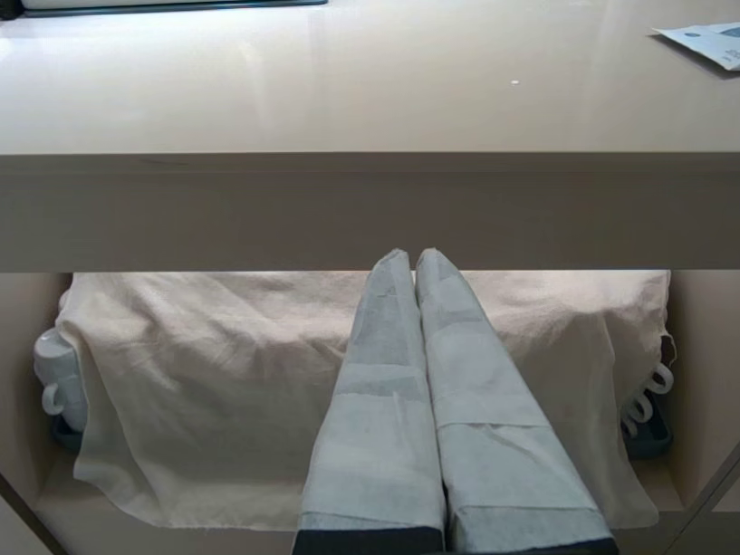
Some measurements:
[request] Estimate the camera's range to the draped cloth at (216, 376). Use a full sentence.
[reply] The draped cloth at (216, 376) sits 0.703 m from the camera.
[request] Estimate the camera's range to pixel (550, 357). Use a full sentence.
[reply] Pixel (550, 357) sits 0.669 m from the camera.
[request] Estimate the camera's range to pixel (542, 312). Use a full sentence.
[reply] Pixel (542, 312) sits 0.669 m from the camera.
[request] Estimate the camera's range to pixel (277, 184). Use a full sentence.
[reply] Pixel (277, 184) sits 0.386 m from the camera.
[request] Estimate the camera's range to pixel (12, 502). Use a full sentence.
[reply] Pixel (12, 502) sits 0.675 m from the camera.
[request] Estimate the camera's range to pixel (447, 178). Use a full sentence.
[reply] Pixel (447, 178) sits 0.385 m from the camera.
